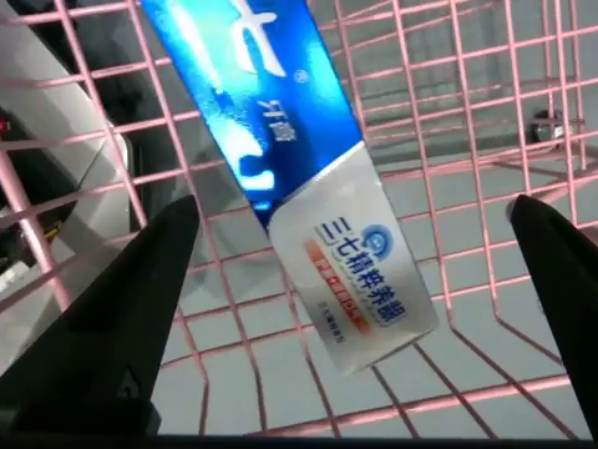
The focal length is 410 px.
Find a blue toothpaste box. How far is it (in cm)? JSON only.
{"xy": [243, 44], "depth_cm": 12.6}
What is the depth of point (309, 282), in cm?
15.2
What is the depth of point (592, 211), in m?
0.85
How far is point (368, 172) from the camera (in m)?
0.14
